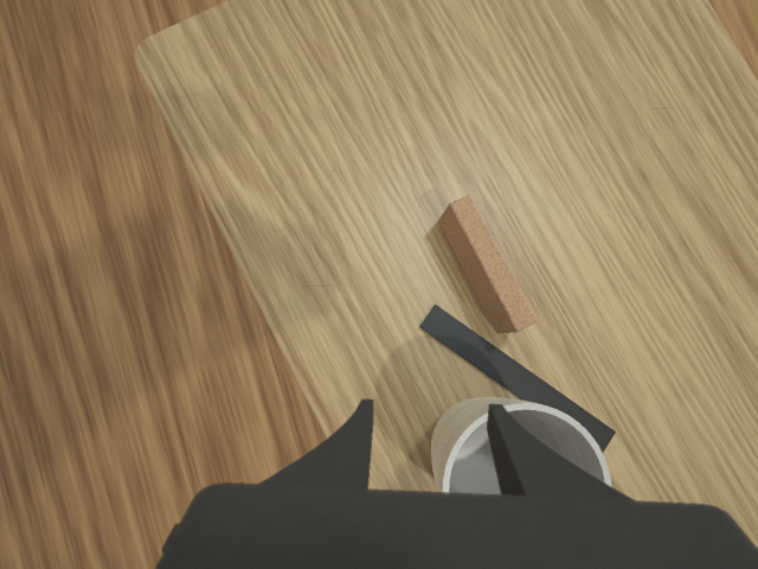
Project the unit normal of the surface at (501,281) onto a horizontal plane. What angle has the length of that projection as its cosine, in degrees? 90
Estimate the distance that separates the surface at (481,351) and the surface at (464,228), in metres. 0.078
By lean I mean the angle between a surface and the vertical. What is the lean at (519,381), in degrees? 90
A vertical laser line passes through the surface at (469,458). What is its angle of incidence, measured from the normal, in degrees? 0
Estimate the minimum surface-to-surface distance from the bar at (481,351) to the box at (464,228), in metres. 0.008
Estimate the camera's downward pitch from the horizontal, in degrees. 83
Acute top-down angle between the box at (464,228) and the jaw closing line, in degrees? 61
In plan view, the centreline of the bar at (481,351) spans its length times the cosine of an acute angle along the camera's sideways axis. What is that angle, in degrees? 35
